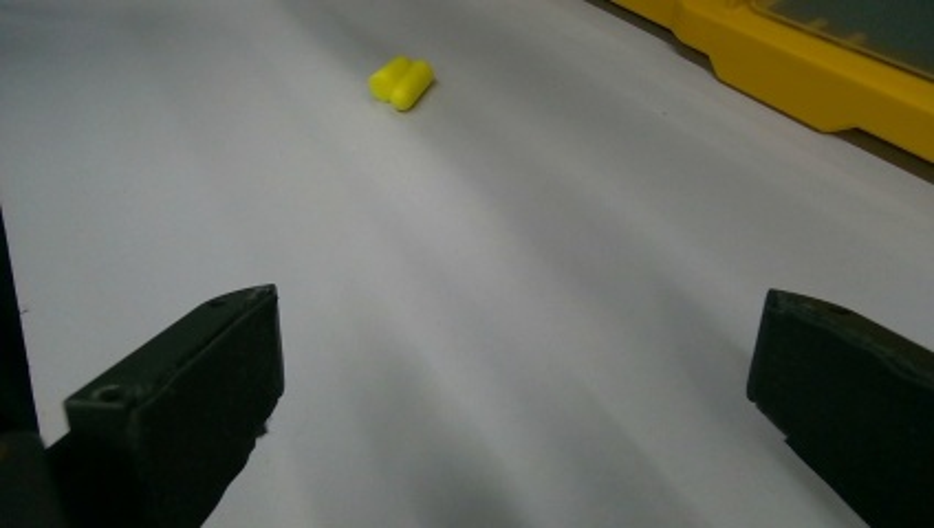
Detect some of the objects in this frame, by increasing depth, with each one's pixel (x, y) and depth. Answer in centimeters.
yellow plastic case: [829, 86]; 17.4 cm
yellow foam earplug: [402, 80]; 21.4 cm

